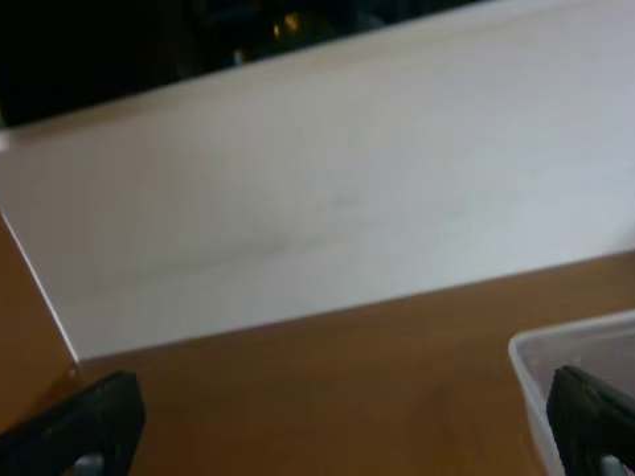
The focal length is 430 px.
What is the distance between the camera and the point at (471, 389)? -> 44.5 cm
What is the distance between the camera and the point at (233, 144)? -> 61.9 cm
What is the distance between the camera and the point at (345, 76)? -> 57.5 cm
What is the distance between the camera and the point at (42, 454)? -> 6.9 cm
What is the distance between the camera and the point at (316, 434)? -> 44.9 cm
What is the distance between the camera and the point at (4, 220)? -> 69.1 cm
